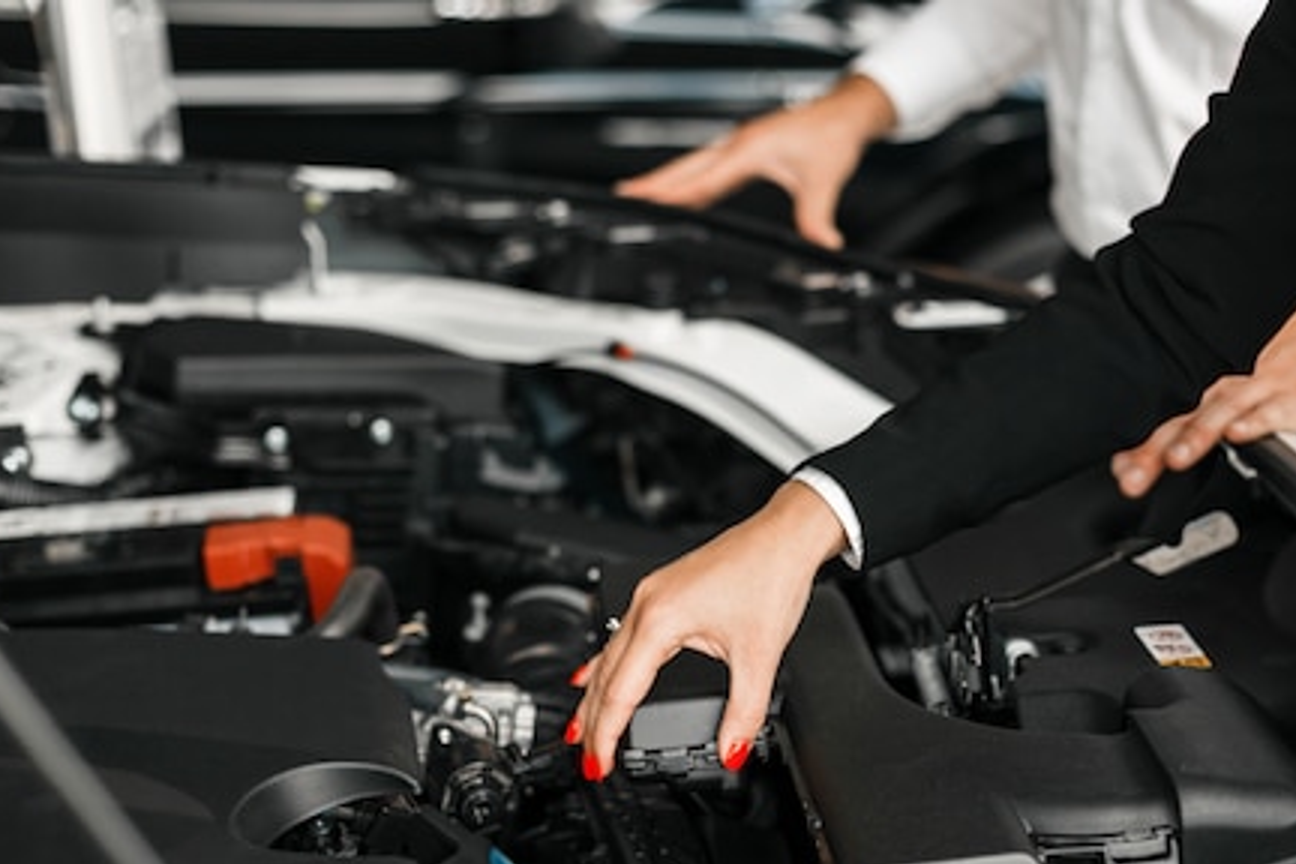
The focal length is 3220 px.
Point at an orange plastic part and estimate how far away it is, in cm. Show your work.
Location: (274, 547)
Opposite edges: (202, 553), (355, 556)
Span in the image = √((355 − 202)² + (556 − 553)²) = 153 px
Physical span ≈ 8.4 cm
Depth = focal length × physical span ÷ span in the image = 3220 × 8.4 ÷ 153 = 176.8 cm
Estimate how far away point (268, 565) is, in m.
1.769
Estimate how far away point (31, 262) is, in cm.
212.0
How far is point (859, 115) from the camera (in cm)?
227.0
